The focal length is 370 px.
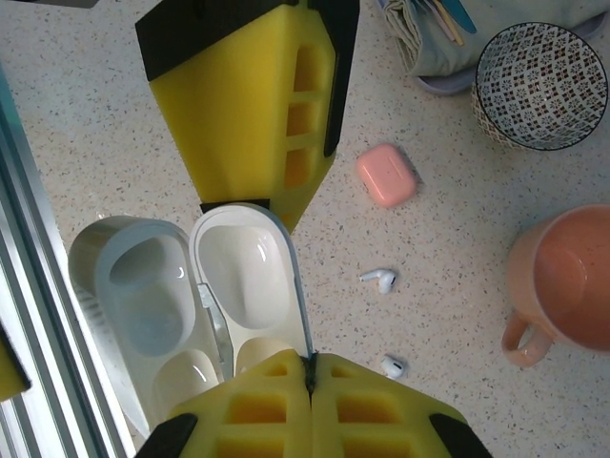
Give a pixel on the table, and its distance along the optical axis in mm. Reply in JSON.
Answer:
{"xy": [458, 239], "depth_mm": 364}

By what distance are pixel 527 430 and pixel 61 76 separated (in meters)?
0.57

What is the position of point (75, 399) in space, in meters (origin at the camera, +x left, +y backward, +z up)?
(0.213, -0.340, -0.153)

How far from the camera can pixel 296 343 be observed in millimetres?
83

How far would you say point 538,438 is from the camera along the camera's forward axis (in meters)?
0.34

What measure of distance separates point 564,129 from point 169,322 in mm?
388

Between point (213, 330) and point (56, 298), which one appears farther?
point (56, 298)

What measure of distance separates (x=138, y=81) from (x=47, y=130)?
0.10 m

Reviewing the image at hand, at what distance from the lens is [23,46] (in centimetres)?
38.7

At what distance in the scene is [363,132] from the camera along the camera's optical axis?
37.8 cm

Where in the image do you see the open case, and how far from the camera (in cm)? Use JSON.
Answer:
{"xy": [200, 286], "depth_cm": 8.3}

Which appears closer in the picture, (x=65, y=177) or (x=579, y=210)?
(x=579, y=210)

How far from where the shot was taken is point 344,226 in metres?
0.36

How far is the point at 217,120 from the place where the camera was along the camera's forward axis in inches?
3.53

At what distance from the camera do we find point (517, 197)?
37.0 cm

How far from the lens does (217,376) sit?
0.10 meters

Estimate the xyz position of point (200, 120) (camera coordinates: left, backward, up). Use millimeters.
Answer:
(26, -93, 28)

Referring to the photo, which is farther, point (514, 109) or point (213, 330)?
point (514, 109)
